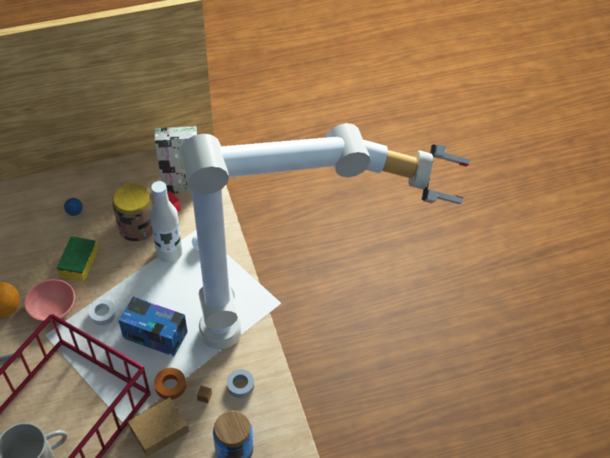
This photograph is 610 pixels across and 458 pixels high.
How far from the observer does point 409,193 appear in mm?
3159

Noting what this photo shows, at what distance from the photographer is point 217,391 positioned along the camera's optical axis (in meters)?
1.791

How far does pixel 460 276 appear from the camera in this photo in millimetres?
2940

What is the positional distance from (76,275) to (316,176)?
4.623ft

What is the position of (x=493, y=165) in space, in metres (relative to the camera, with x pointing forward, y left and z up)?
(3.253, -0.706, 0.238)

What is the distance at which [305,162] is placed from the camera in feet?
5.075

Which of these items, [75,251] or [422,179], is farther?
[75,251]

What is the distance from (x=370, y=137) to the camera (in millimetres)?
3324

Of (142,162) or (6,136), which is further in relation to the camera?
(142,162)

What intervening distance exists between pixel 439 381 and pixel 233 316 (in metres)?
1.122

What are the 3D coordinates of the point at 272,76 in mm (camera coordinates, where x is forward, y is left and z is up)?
(3518, 131, 615)

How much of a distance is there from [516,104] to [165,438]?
227.2 centimetres

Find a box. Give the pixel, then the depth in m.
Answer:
(172,157), 2.010 m

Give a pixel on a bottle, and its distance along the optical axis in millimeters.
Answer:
(165,225), 1877 millimeters

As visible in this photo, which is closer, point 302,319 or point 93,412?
point 93,412

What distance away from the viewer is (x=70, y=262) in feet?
6.348

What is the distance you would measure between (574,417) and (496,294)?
1.562 feet

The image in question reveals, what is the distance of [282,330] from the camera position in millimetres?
2795

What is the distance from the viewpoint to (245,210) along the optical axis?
3.092 m
